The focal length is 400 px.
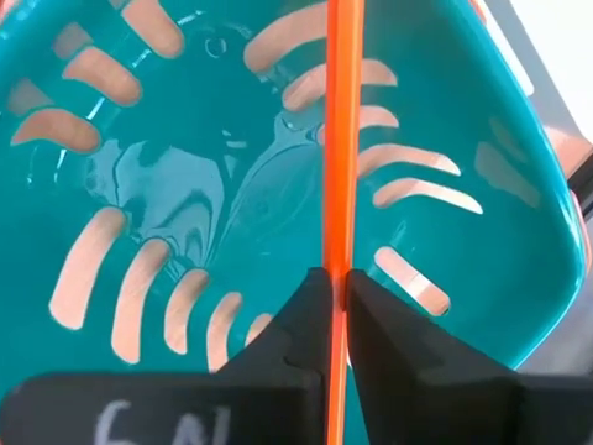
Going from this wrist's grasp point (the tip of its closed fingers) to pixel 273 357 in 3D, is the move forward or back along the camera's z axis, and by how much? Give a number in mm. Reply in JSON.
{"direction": "back", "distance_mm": 51}

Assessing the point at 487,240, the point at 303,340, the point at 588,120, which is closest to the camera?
the point at 303,340

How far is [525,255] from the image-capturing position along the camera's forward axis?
6.77 inches

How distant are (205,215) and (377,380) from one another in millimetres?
160

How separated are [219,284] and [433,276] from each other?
0.119 m

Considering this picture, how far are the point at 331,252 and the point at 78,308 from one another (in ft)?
0.368

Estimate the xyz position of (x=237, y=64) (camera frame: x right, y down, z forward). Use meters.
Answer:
(-0.028, -0.074, 0.187)

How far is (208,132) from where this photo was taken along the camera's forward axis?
196 millimetres

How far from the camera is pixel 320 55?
7.57 inches

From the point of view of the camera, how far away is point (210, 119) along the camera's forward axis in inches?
7.61

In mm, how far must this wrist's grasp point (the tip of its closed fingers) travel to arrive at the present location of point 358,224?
135

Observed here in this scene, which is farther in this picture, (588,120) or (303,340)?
(588,120)

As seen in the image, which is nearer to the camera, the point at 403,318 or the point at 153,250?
the point at 403,318

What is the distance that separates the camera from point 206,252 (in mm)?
218

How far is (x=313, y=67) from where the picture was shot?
7.66 inches

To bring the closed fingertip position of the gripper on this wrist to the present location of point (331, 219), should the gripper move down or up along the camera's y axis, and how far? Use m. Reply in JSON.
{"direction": "up", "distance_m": 0.019}

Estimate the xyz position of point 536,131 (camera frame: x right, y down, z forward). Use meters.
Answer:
(0.073, -0.028, 0.122)

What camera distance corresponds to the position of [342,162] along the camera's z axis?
93mm

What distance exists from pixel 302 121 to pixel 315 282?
0.136 meters

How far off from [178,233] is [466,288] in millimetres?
149

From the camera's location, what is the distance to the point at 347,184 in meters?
0.095

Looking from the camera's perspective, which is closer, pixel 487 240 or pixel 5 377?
pixel 5 377

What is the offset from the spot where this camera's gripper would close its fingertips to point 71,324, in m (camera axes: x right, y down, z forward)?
(-0.093, 0.020, 0.038)

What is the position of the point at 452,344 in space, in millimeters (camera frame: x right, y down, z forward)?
(25, 20, 65)

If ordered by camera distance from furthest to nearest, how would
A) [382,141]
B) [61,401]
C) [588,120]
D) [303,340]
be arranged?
[382,141] > [588,120] > [303,340] > [61,401]

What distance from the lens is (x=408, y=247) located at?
0.780 ft

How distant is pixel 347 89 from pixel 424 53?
47 mm
